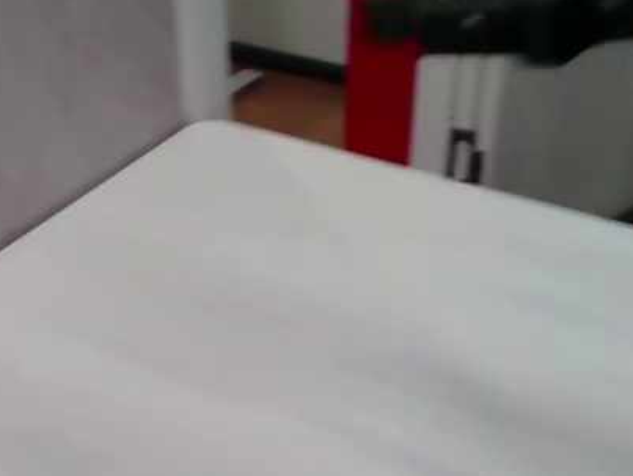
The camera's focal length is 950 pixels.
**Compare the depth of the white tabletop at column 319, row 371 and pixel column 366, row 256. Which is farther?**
pixel column 366, row 256

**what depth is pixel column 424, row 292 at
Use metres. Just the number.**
0.709

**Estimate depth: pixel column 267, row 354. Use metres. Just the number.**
0.644

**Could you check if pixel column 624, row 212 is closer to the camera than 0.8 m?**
No.

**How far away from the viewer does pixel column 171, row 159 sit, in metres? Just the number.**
0.873

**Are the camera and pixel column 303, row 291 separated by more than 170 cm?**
No.

